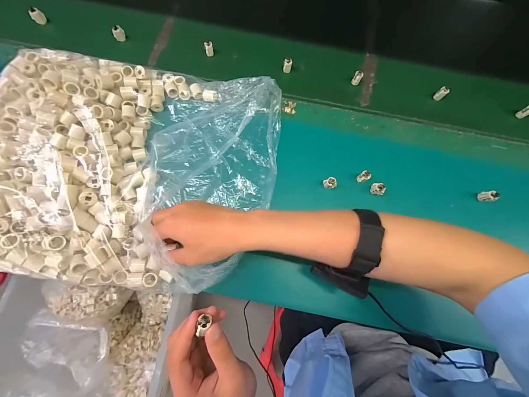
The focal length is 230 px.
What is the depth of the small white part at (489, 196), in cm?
36.7
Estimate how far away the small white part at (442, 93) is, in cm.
42.8
